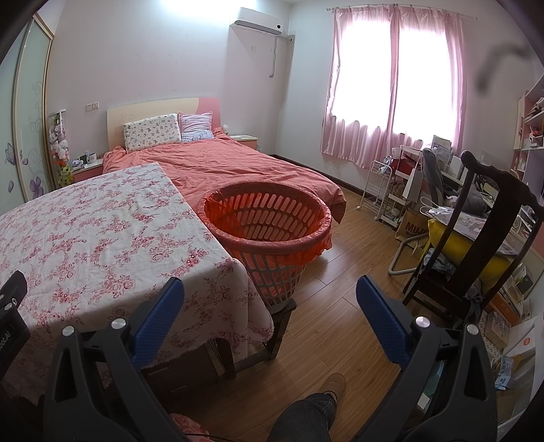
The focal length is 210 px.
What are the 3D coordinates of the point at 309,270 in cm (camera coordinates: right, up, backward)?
(24.2, -31.4, -130.1)

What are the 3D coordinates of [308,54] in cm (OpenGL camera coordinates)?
(54.7, 250.2, -239.2)

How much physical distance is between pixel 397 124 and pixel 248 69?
218.7cm

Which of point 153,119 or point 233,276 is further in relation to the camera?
point 153,119

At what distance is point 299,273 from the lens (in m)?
0.441

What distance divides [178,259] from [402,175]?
6.485ft

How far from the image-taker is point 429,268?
2.261 feet

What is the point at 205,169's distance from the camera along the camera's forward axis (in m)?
1.391

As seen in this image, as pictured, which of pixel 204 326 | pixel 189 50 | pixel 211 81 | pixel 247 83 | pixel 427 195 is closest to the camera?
pixel 204 326

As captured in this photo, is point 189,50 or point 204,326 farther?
point 189,50

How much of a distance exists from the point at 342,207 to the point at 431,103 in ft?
5.219

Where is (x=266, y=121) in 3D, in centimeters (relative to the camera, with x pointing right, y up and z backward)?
(-8.2, 161.8, -315.1)

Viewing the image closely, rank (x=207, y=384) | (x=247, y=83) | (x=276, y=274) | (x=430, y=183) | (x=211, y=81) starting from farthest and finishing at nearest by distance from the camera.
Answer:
(x=247, y=83), (x=211, y=81), (x=430, y=183), (x=207, y=384), (x=276, y=274)

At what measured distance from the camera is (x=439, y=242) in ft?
2.089

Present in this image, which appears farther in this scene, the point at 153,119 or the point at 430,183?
the point at 153,119

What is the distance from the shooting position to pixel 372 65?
5.755 feet

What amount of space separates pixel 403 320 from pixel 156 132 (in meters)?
2.527

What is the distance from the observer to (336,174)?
2.739 meters

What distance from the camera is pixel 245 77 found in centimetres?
253.3

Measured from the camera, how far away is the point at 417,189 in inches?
58.50

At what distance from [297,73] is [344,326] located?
3331 millimetres

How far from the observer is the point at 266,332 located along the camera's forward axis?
0.343 m

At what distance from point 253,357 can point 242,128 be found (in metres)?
2.976
